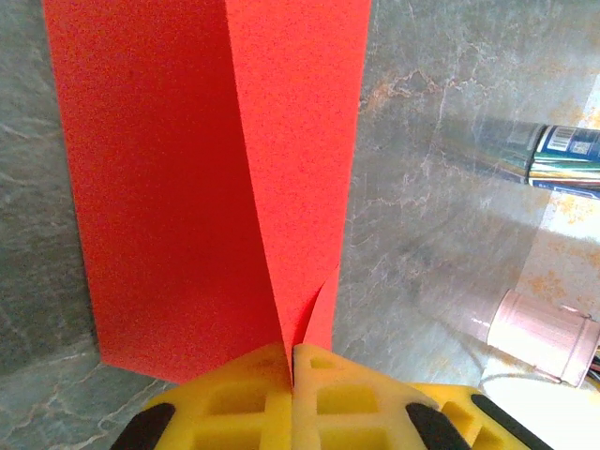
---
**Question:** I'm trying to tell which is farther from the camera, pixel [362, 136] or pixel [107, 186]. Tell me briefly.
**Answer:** I'd go with pixel [362, 136].

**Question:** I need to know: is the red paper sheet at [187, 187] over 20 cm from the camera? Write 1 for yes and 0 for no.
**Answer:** 0

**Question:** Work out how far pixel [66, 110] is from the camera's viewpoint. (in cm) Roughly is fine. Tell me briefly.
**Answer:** Roughly 7 cm from the viewpoint.

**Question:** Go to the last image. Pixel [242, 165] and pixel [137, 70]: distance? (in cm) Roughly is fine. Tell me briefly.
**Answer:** roughly 3 cm

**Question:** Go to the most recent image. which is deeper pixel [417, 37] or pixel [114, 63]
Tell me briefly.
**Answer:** Looks like pixel [417, 37].

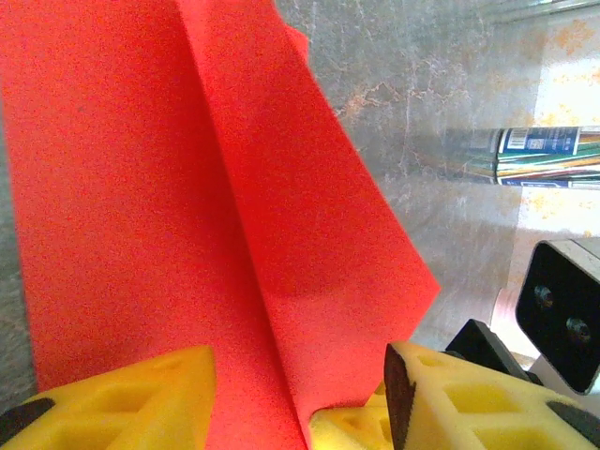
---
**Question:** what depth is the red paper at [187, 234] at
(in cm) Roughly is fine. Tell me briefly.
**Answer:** About 10 cm from the camera.

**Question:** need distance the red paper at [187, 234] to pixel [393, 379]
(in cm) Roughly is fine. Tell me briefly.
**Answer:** roughly 7 cm

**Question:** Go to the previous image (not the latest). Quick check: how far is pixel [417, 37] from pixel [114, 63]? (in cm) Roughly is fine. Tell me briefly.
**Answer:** Roughly 13 cm in a straight line.

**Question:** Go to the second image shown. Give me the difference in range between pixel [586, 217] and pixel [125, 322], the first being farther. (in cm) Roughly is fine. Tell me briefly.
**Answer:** Around 50 cm deeper.

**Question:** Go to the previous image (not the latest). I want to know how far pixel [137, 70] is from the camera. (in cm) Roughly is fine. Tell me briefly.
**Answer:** About 7 cm from the camera.

